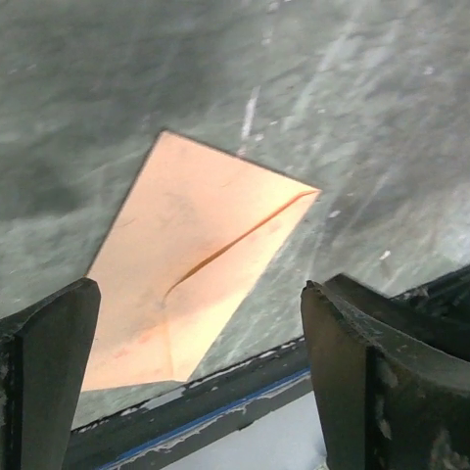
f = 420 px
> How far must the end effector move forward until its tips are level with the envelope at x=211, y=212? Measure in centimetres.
about 6.0 cm
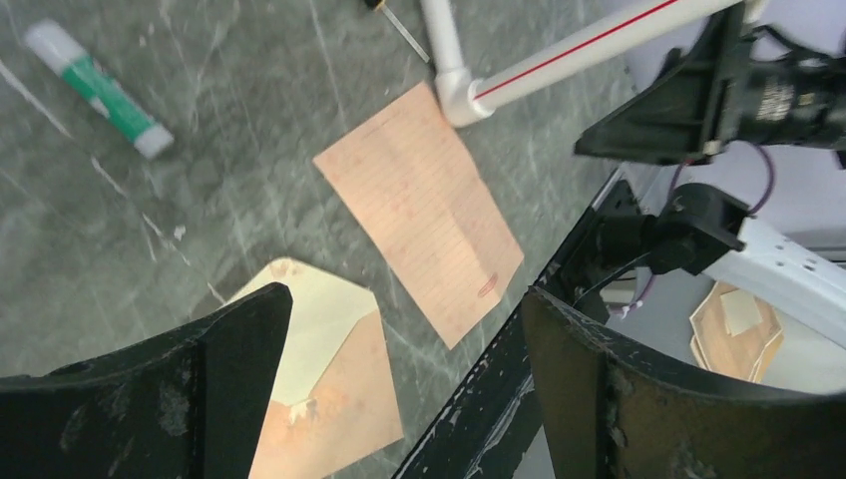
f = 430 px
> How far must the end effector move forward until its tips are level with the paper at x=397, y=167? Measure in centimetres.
about 20.5 cm
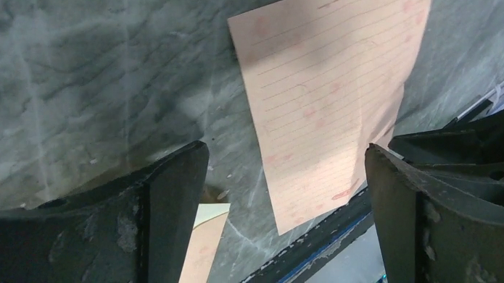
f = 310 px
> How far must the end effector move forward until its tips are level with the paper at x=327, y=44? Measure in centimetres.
about 5.9 cm
